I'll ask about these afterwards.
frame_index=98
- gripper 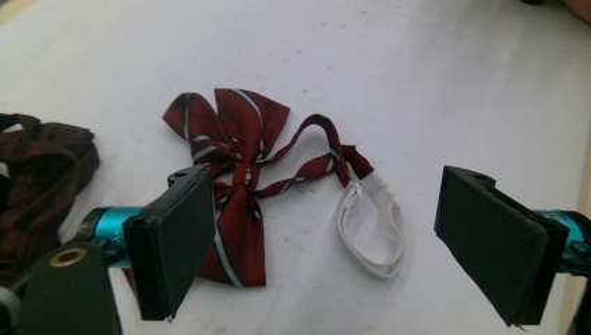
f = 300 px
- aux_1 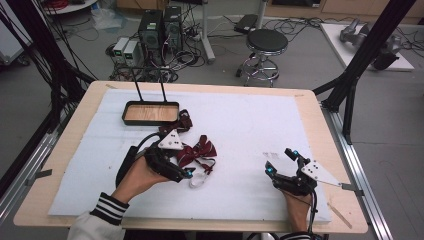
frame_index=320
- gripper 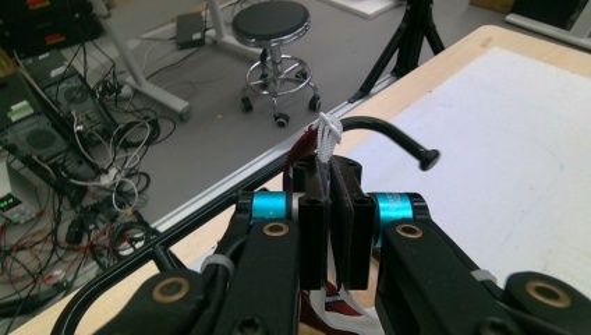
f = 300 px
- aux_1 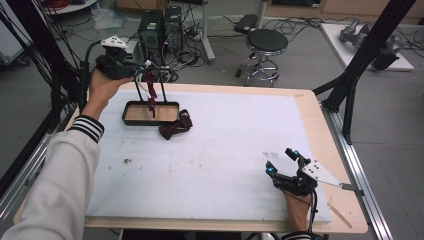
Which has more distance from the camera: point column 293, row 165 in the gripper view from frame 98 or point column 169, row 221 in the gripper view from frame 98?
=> point column 293, row 165 in the gripper view from frame 98
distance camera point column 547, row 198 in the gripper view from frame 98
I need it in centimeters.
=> approximately 19.5 centimeters
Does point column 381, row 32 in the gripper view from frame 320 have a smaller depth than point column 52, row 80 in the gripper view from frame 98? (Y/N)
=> N
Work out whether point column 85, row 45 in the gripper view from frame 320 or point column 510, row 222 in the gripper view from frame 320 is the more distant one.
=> point column 85, row 45 in the gripper view from frame 320
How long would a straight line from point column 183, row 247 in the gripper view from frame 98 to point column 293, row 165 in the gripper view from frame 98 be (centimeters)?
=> approximately 14.1 centimeters
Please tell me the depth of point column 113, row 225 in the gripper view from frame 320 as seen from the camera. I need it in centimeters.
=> approximately 114.7 centimeters
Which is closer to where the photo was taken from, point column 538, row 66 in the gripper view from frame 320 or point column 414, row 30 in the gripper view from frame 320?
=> point column 538, row 66 in the gripper view from frame 320
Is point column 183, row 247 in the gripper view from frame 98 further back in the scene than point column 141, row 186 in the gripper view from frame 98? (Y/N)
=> N
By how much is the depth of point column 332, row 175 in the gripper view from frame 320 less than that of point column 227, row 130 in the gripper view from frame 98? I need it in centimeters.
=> 11.1 centimeters
